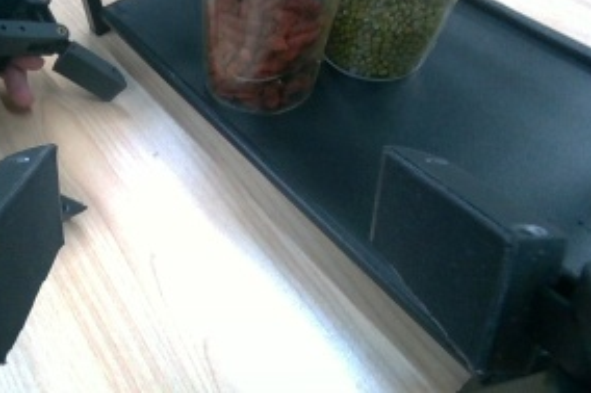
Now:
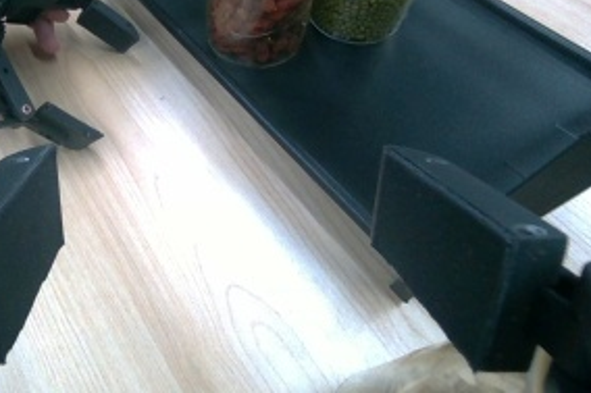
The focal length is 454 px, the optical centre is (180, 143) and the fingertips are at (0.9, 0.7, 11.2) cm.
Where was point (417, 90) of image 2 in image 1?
[456, 133]
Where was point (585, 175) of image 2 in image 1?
out of view
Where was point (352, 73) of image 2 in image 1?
[376, 116]
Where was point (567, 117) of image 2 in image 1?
out of view
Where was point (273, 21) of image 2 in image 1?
[284, 62]
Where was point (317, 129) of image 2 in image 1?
[343, 188]
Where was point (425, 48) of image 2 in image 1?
[458, 82]
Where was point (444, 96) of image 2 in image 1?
[489, 139]
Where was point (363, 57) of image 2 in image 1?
[387, 95]
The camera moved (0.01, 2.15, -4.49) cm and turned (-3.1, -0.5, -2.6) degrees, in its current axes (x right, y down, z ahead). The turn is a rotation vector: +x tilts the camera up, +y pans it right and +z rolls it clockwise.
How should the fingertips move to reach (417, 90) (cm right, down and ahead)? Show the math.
Match in image 1: (456, 133)
Lens distortion: small
Corrected for the turn = (456, 133) rotated by (3.1, 0.5, 2.6) degrees = (463, 121)
Shift in x = 463 - 417 = 46 px
Pixels from centre = 463 - 180 = 283 px
Depth = (focal length × move right - pixels from centre × move ahead) / shift = (454 × 0.01 - 283 × (-4.49)) / 46 = (4.54 - (-1270.67)) / 46 = 1275.21 / 46 = 27.7 cm
Right of the camera = (x - centre x) × depth / focal length = (417 - 180) × 27.7 / 454 = 14.5 cm
Down from the camera = (y - centre y) × depth / focal length = (90 - 143) × 27.7 / 454 = -3.2 cm
From the fingertips = (right, down, depth) - fingertips = (14.5, -3.2, 27.7) - (0.9, 0.7, 11.2) = (13.6, -3.9, 16.5) cm
Would the fingertips close on that exact spot? no
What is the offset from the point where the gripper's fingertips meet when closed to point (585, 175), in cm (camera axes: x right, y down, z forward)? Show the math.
Match in image 1: out of view, so can't triangulate
Depth by eye ≈ 11.3 cm
Right of the camera = (x - centre x) × depth / focal length = (585 - 180) × 11.3 / 454 = 10.1 cm
Down from the camera = (y - centre y) × depth / focal length = (175 - 143) × 11.3 / 454 = 0.8 cm
From the fingertips = (right, down, depth) - fingertips = (10.1, 0.8, 11.3) - (0.9, 0.7, 11.2) = (9.2, 0.1, 0.1) cm
Would the fingertips close on that exact spot? no
